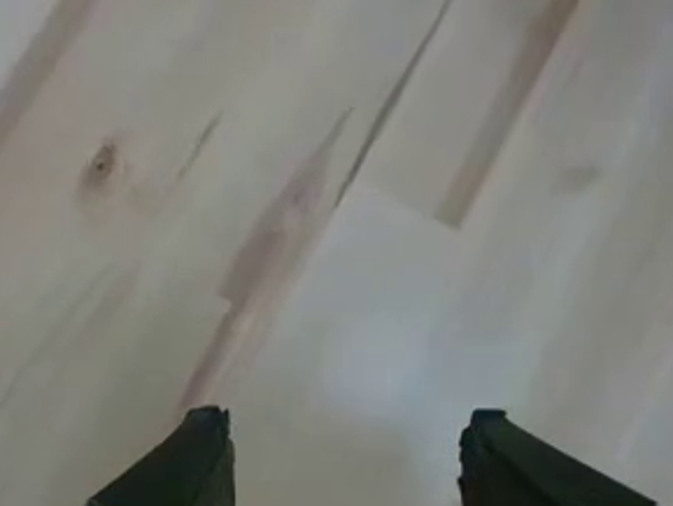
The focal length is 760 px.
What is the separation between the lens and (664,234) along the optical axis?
0.30 m

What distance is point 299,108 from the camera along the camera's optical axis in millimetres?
290

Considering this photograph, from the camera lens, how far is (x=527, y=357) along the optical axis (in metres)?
0.28

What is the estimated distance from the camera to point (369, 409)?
27.1cm

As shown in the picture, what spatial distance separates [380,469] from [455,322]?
0.197 ft

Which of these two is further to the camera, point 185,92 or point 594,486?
point 185,92

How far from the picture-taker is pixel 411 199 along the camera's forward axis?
288mm

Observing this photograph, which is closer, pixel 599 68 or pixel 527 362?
pixel 527 362

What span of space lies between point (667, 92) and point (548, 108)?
0.159ft

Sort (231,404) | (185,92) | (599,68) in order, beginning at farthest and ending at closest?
(599,68), (185,92), (231,404)

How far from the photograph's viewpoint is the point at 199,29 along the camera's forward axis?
29.2 cm

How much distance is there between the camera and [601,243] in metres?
0.29

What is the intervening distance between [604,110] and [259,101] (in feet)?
0.44

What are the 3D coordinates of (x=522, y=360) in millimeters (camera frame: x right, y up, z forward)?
(68, -40, 281)

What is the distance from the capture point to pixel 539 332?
0.28 m

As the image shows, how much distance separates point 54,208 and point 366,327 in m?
0.12

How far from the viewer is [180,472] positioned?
80mm

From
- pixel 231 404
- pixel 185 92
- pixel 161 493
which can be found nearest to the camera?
pixel 161 493

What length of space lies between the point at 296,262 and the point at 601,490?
205 millimetres

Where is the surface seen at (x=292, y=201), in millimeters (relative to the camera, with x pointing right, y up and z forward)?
(-17, 19, 283)

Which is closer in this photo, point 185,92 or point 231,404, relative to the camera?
point 231,404

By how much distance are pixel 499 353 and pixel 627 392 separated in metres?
0.05

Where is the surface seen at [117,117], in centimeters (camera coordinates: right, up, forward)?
(-8.2, 5.0, 28.1)
